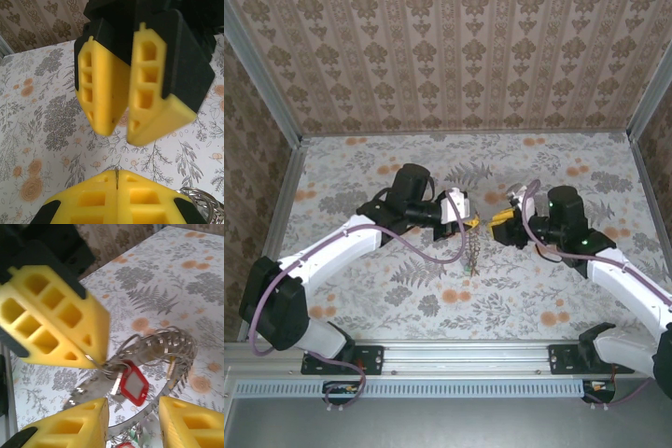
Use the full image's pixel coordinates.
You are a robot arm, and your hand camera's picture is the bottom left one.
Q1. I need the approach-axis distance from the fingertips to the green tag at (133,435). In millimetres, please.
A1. 113 millimeters

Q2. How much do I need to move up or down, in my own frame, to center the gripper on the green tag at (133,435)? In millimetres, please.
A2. down: 177 millimeters

